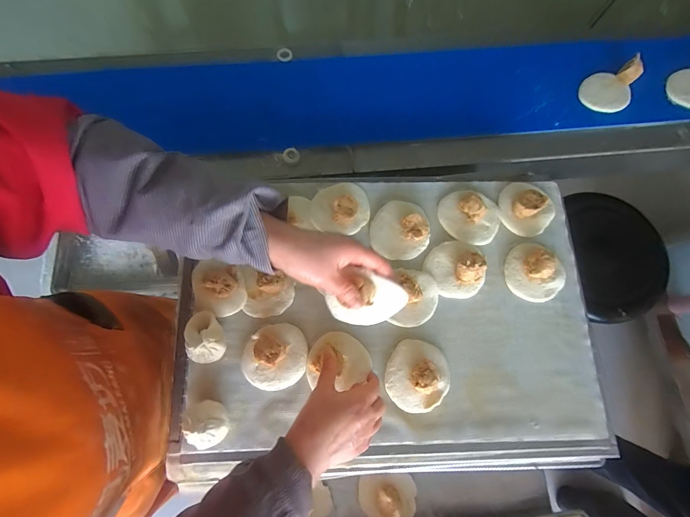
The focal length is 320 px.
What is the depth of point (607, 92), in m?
0.621
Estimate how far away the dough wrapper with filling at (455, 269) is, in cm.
47.7
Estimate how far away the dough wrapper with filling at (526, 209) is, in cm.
49.6
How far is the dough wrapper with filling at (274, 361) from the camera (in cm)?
44.2
